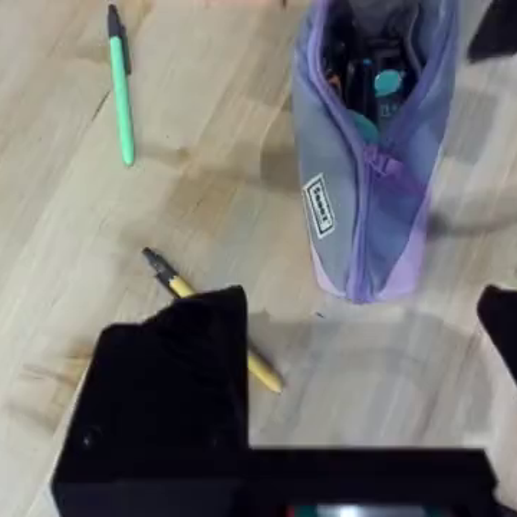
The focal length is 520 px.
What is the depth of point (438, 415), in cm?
36.4
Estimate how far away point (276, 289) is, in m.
0.392
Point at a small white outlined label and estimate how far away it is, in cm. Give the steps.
Position in the image: (313, 188)
Edges: (311, 180), (327, 234)
Span in the image = √((327 - 311)² + (234 - 180)²) = 56 px
Real span ≈ 3.8 cm
Distance = focal length × real span / span in the image = 520 × 3.8 / 56 = 35.3 cm
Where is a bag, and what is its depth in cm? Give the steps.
Position in the image: (365, 180)
Edges: (297, 151), (438, 151)
Span in the image = 438 - 297 = 141 px
Real span ≈ 9.0 cm
Distance = focal length × real span / span in the image = 520 × 9.0 / 141 = 33.2 cm
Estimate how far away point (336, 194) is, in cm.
32.5
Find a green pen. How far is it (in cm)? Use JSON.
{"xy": [115, 29], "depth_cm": 44.0}
